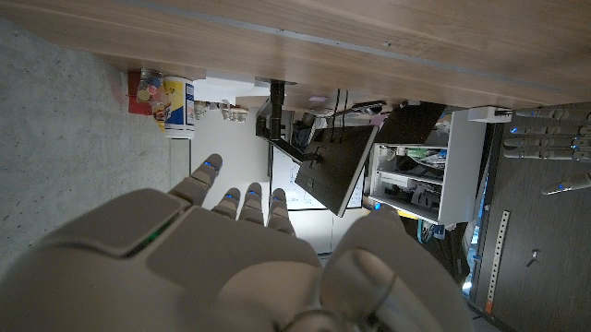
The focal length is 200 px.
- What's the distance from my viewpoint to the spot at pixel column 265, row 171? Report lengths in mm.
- Around 2305 mm
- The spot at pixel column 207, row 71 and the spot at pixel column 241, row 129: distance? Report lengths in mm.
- Around 1656 mm
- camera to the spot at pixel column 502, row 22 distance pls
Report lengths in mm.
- Around 289 mm
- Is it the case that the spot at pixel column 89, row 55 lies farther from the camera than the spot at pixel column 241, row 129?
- No
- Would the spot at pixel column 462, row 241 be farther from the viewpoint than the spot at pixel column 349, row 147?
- Yes
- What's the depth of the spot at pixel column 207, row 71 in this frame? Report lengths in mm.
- Around 569 mm
